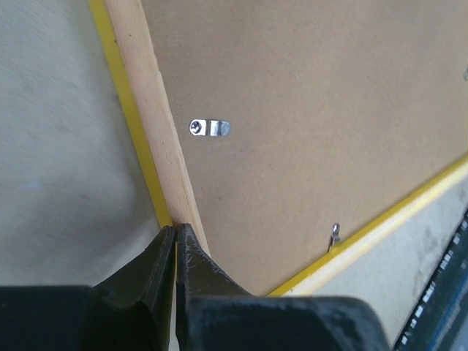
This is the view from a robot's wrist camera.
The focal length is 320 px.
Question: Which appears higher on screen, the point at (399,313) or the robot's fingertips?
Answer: the robot's fingertips

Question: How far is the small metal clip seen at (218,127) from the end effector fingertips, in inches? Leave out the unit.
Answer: 2.3

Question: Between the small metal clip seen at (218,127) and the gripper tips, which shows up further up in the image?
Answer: the small metal clip seen at (218,127)

